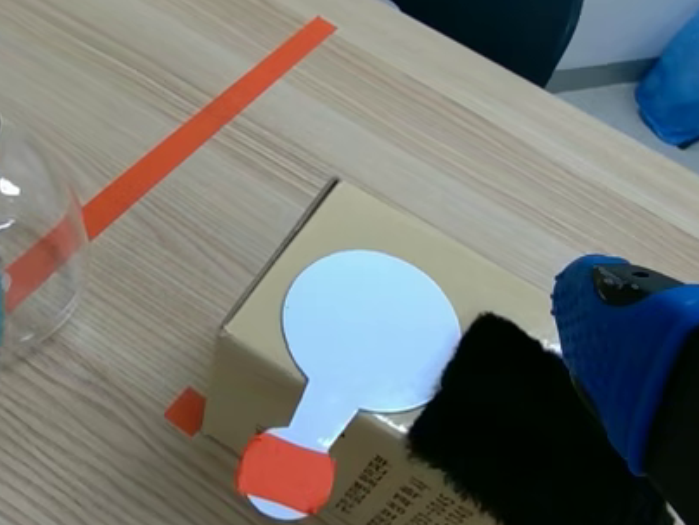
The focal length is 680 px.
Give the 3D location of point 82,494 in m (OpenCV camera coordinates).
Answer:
(-0.121, 0.105, 0.302)

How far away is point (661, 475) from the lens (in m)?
0.091

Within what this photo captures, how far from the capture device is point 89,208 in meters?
0.388

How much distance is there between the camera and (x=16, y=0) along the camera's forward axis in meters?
0.476

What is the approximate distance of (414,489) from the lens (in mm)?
254

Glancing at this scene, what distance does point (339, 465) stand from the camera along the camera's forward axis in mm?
272

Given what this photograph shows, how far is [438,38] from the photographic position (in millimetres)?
551

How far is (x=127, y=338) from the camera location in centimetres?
34.9

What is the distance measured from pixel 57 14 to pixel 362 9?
0.767ft

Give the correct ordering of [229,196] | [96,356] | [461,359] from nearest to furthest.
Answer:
[461,359]
[96,356]
[229,196]

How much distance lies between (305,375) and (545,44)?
442 millimetres

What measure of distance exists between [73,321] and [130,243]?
0.184 ft

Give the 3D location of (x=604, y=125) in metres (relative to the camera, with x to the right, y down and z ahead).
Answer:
(0.201, -0.108, 0.532)

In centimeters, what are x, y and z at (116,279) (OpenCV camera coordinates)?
(-12.7, 0.9, 36.7)

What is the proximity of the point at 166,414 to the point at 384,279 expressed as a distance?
136mm

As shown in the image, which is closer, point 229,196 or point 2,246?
point 2,246

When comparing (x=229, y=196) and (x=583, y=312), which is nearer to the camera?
(x=583, y=312)

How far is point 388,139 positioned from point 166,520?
284 mm

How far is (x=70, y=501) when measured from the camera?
0.982 ft

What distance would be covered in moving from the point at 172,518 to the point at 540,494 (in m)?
0.167

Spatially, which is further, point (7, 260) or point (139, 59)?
point (139, 59)

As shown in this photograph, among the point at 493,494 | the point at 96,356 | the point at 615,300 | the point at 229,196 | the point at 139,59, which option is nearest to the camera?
the point at 615,300

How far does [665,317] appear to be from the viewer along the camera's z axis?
0.286 ft
